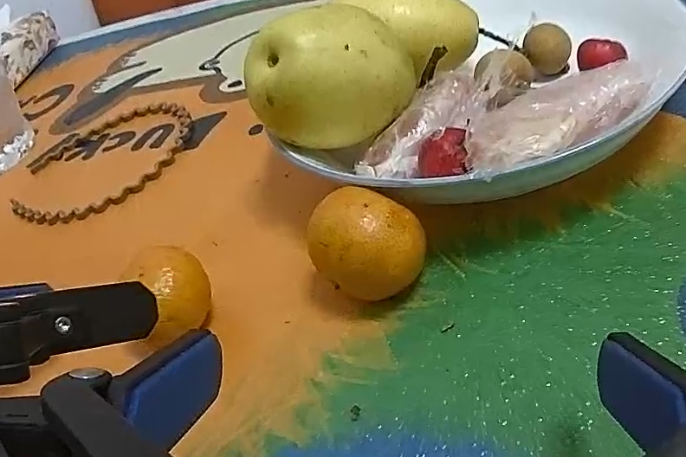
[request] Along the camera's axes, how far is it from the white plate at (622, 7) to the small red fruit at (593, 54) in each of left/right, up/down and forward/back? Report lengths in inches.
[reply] Left by 1.0 inches; down by 1.3 inches; back by 1.1 inches.
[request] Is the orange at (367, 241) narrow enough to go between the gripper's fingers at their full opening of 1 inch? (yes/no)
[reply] No.
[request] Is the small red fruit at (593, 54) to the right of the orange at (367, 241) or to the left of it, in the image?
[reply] Right.
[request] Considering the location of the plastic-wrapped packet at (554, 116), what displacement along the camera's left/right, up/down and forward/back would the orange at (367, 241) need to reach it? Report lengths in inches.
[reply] Right by 2.7 inches; up by 1.8 inches; forward by 0.5 inches.
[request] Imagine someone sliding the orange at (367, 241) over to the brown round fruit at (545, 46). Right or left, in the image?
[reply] Right.
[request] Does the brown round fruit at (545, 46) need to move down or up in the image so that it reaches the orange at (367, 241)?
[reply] Down.
